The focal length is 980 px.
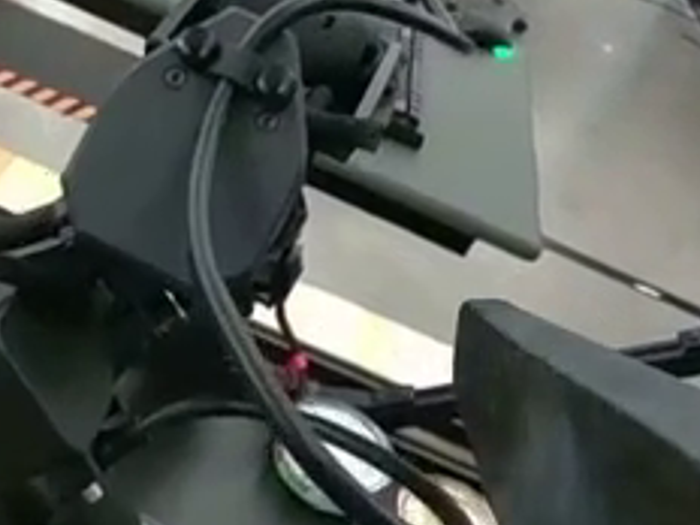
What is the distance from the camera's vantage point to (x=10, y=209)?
2.673 ft

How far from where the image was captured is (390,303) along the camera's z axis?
2.509 metres

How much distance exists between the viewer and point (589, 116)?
4.025 metres

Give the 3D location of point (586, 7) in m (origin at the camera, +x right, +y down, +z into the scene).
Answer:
(1.147, -1.280, 5.133)

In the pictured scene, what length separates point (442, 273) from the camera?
2.716m

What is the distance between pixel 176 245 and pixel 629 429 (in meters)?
0.232

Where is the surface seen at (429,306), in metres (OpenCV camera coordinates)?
(0.184, 0.105, 2.580)

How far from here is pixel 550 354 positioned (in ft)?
0.314

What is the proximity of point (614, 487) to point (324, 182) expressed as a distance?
0.983 meters

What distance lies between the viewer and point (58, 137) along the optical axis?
2.396 metres

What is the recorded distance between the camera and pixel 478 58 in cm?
148.0

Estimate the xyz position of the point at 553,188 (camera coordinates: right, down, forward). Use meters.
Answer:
(0.636, -0.249, 3.387)

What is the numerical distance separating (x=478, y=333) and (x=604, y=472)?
0.95 inches

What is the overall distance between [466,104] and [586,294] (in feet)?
5.728

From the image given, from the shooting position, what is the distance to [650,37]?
5.165 m

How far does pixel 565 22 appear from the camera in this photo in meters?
4.827
